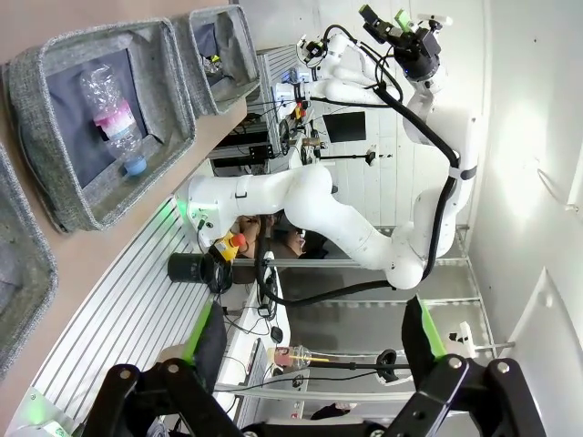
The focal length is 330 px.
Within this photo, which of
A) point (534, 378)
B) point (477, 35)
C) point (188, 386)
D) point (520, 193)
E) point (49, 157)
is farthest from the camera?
point (477, 35)

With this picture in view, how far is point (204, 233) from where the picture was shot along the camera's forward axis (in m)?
0.948

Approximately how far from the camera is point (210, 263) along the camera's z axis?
86.7 centimetres

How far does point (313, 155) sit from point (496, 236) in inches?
78.65

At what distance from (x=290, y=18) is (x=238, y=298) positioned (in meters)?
2.937

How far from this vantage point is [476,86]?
2.851 meters

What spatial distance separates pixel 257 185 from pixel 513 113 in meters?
2.669

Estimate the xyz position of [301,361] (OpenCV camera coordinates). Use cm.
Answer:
(2.6, 56.7, 128.2)

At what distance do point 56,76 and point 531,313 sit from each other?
9.619 feet

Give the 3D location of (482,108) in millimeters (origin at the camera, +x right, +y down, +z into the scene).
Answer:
(1991, -1225, 2967)

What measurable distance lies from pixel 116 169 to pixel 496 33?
11.249 feet

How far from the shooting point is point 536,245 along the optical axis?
2072mm

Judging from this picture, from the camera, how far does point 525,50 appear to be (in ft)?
6.380

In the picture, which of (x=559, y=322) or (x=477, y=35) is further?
(x=477, y=35)

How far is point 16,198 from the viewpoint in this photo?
0.207 metres

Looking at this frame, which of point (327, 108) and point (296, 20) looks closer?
point (327, 108)

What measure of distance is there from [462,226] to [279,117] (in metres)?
2.864

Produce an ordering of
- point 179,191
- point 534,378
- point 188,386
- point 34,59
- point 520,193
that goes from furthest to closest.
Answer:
point 520,193 > point 534,378 > point 179,191 > point 34,59 > point 188,386

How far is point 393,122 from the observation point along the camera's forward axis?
3.281 metres

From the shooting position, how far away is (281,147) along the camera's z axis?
2.042 metres

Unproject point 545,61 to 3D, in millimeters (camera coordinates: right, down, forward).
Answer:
(1827, -1187, 1686)

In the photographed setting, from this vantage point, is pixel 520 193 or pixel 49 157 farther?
pixel 520 193

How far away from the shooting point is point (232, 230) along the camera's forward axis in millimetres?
1070
